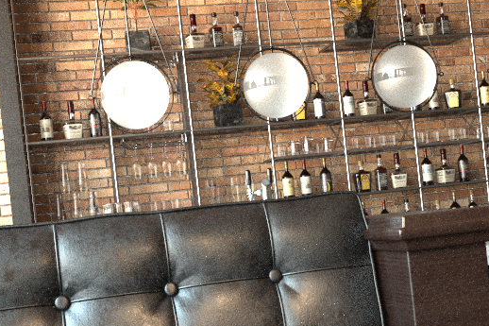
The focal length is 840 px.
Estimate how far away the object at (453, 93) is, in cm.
660.7
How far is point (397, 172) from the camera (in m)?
6.400
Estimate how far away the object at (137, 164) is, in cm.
588.5
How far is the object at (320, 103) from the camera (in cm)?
634.1
